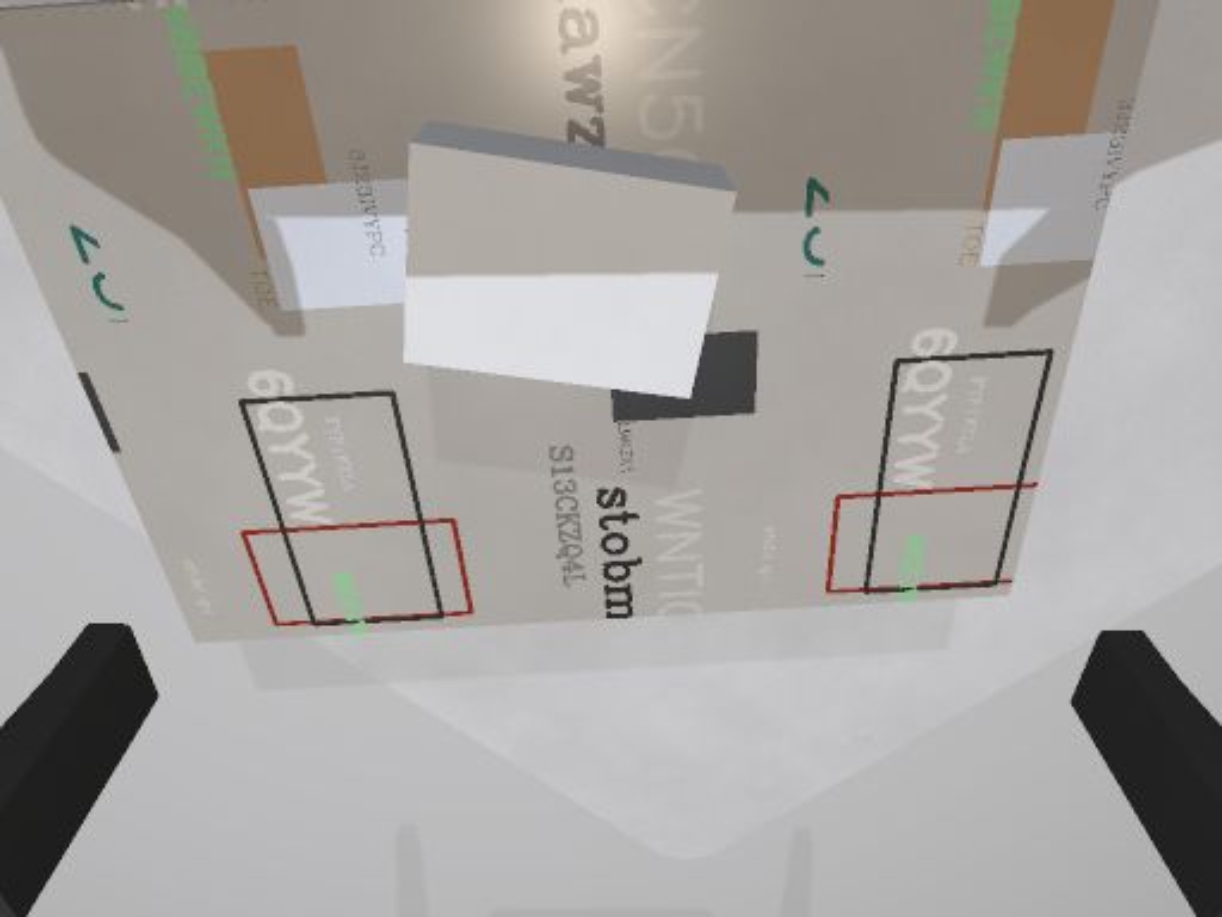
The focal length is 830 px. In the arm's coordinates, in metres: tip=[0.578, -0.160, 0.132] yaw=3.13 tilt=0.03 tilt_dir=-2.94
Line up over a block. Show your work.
Block: at (559, 259)
Spot straight below the gripper: (604, 380)
Gap right in the image ≈ -0.007 m
Gap up in the image ≈ 0.030 m
Image right, in the arm's axes = (cos(yaw), sin(yaw)) = (cos(3.13), sin(3.13)) = (-1.000, 0.012)
Image up, in the arm's axes = (-sin(yaw), cos(yaw)) = (-0.012, -1.000)
Move = gap right × image right + gap up × image up = -0.007 × (-1.000, 0.012) + 0.030 × (-0.012, -1.000) = (0.007, -0.030) m
Target = tip + move = (0.578, -0.160) + (0.007, -0.030) = (0.585, -0.190) m
Distance to move = √(0.007² + (-0.030)²) = 0.031 m
Lined up before moving (within 0.02 m)? 0.031 ≥ 0.02, so no
